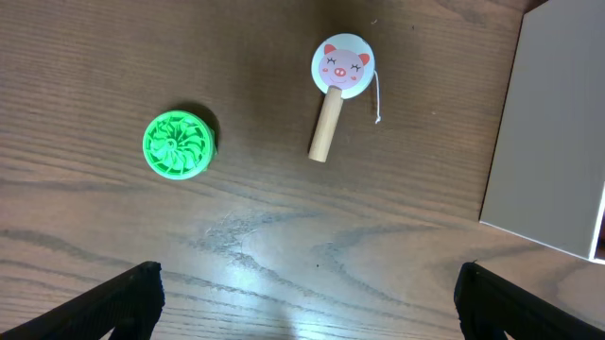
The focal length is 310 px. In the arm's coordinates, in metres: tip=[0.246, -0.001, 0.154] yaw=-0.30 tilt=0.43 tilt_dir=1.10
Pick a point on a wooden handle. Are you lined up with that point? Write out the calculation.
Wooden handle: at (333, 100)
Spot straight below the gripper: (288, 204)
Error right in the image: about 0.034 m
Error up in the image: about 0.084 m
Image right, in the arm's axes = (cos(yaw), sin(yaw)) = (cos(-0.30), sin(-0.30)) = (0.955, -0.296)
Image up, in the arm's axes = (-sin(yaw), cos(yaw)) = (0.296, 0.955)
Move = error right * image right + error up * image up = 0.034 * (0.955, -0.296) + 0.084 * (0.296, 0.955) = (0.057, 0.070) m
Target = tip + move = (0.246, -0.001) + (0.057, 0.070) = (0.303, 0.069) m
Length of the move = sqrt(0.057^2 + 0.070^2) = 0.090 m
Lined up (within 0.02 m)? 0.090 >= 0.02, so no
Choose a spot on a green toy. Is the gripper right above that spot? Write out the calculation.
Green toy: at (180, 146)
Spot straight below the gripper: (288, 204)
Error right in the image: about -0.081 m
Error up in the image: about 0.046 m
Image right, in the arm's axes = (cos(yaw), sin(yaw)) = (cos(-0.30), sin(-0.30)) = (0.955, -0.296)
Image up, in the arm's axes = (-sin(yaw), cos(yaw)) = (0.296, 0.955)
Move = error right * image right + error up * image up = -0.081 * (0.955, -0.296) + 0.046 * (0.296, 0.955) = (-0.064, 0.068) m
Target = tip + move = (0.246, -0.001) + (-0.064, 0.068) = (0.182, 0.067) m
Length of the move = sqrt((-0.064)^2 + 0.068^2) = 0.093 m
Lined up (within 0.02 m)? 0.093 >= 0.02, so no
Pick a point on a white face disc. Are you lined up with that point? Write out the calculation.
White face disc: at (343, 64)
Spot straight below the gripper: (288, 204)
Error right in the image: about 0.042 m
Error up in the image: about 0.112 m
Image right, in the arm's axes = (cos(yaw), sin(yaw)) = (cos(-0.30), sin(-0.30)) = (0.955, -0.296)
Image up, in the arm's axes = (-sin(yaw), cos(yaw)) = (0.296, 0.955)
Move = error right * image right + error up * image up = 0.042 * (0.955, -0.296) + 0.112 * (0.296, 0.955) = (0.073, 0.095) m
Target = tip + move = (0.246, -0.001) + (0.073, 0.095) = (0.319, 0.094) m
Length of the move = sqrt(0.073^2 + 0.095^2) = 0.120 m
Lined up (within 0.02 m)? 0.120 >= 0.02, so no
